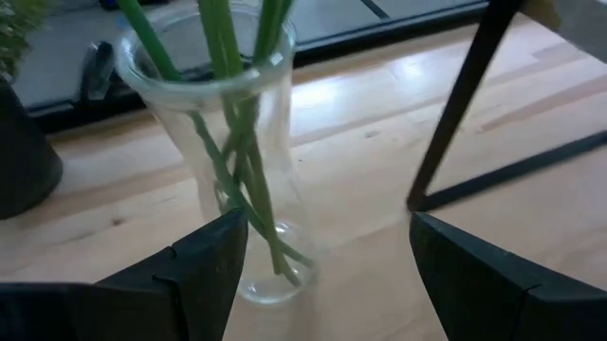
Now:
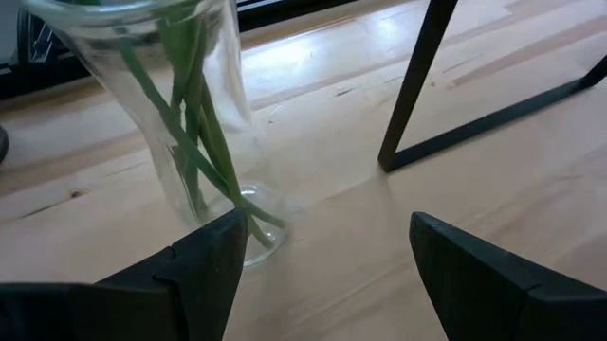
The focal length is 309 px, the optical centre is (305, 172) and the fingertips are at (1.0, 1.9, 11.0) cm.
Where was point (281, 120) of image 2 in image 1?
[310, 159]
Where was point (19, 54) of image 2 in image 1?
[81, 93]
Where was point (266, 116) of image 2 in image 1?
[296, 155]
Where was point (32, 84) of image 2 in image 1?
[88, 117]
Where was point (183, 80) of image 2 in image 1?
[237, 135]
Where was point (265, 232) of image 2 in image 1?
[292, 269]
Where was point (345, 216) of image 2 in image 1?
[373, 258]
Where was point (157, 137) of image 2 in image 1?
[206, 181]
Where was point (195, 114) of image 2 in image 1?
[242, 162]
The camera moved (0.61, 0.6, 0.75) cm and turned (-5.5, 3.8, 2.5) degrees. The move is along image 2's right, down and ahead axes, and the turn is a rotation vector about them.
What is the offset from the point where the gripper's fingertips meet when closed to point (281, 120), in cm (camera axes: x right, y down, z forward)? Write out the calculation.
Match in image 1: (310, 159)
Lens distortion: small
Without the rotation = (310, 159) rotated by (5.5, -3.8, -2.5) degrees = (288, 129)
Parallax in y = 129 − 120 = 9 px, too small to triangulate
Depth ≈ 22.7 cm
Right of the camera = (x − centre x) × depth ÷ focal length = (281 − 305) × 22.7 ÷ 309 = -1.8 cm
Down from the camera = (y − centre y) × depth ÷ focal length = (120 − 172) × 22.7 ÷ 309 = -3.8 cm
Offset = (right, down, depth) − fingertips = (-1.8, -3.8, 22.7) − (1.0, 1.9, 11.0) = (-2.8, -5.7, 11.7) cm
Is that point where the fingertips would close? no
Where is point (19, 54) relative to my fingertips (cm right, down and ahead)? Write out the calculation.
Match in image 1: (81, 93)
Lens distortion: small
Without the rotation = (81, 93) rotated by (5.5, -3.8, -2.5) degrees = (36, 67)
Parallax in x = 36 − 19 = 17 px
Pixels from centre = 36 − 305 = -269 px
Depth = (focal length × move right − pixels from centre × move ahead) ÷ parallax = (309 × 0.61 − (-269) × 0.75) ÷ 17 = (188.49 − (-201.75)) ÷ 17 = 390.24 ÷ 17 = 23.0 cm
Right of the camera ≈ -21.6 cm
Down from the camera ≈ -8.9 cm
Offset = (right, down, depth) − fingertips = (-21.6, -8.9, 23.0) − (1.0, 1.9, 11.0) = (-22.6, -10.8, 12.0) cm
Is that point where the fingertips would close? no
